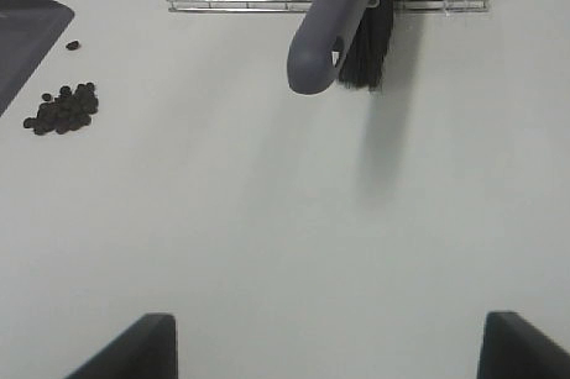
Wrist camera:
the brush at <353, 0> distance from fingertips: 28.5 cm
